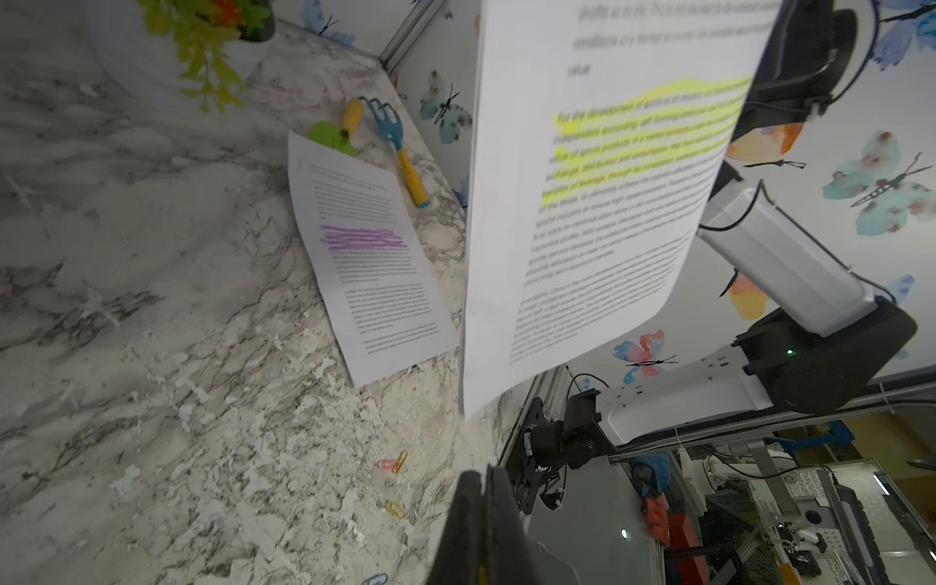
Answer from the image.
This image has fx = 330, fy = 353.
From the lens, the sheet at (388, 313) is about 44.9 cm away.
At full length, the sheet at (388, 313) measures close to 30.0 cm.
